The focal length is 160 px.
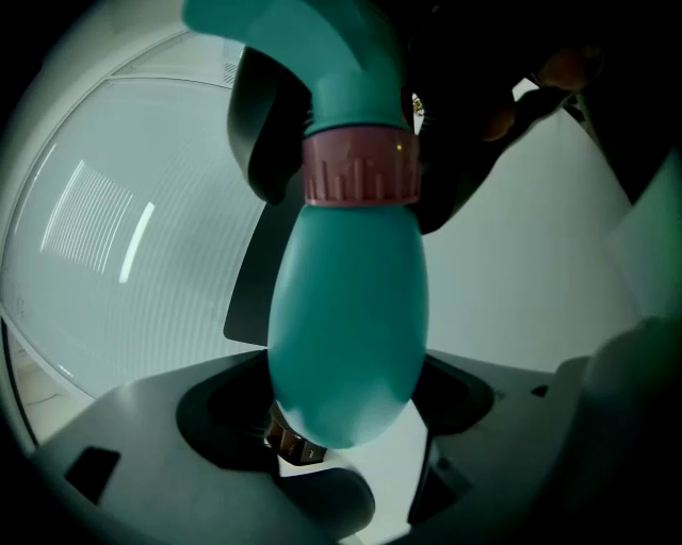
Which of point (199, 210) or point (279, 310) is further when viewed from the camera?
point (199, 210)

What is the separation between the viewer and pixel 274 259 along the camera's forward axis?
1.316 feet

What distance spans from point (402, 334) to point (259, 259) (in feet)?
1.311

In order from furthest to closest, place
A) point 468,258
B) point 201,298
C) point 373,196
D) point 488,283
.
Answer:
point 201,298, point 468,258, point 488,283, point 373,196

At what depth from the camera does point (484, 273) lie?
15.1cm

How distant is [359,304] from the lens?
57 millimetres

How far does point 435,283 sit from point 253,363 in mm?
226

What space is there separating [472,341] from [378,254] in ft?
0.620

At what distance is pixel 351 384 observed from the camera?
2.41 inches

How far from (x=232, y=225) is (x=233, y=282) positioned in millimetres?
161

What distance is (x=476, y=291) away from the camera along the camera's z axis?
154 millimetres

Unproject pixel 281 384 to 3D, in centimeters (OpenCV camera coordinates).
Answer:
(-3.1, 5.8, 7.0)

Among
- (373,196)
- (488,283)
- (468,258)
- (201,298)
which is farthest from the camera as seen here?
(201,298)

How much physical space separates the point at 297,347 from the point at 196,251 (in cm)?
46.9

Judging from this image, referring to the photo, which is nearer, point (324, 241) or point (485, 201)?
point (324, 241)

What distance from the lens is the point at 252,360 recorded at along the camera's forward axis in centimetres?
6.9

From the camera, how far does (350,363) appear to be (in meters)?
0.060

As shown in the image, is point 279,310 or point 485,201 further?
point 485,201

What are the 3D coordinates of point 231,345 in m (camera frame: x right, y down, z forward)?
(-0.296, 0.197, 0.364)

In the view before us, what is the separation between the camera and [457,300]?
173mm

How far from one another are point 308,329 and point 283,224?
1.369 feet

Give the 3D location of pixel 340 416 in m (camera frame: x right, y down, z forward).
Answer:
(0.000, 0.073, 0.065)

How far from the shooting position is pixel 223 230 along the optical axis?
0.377 metres
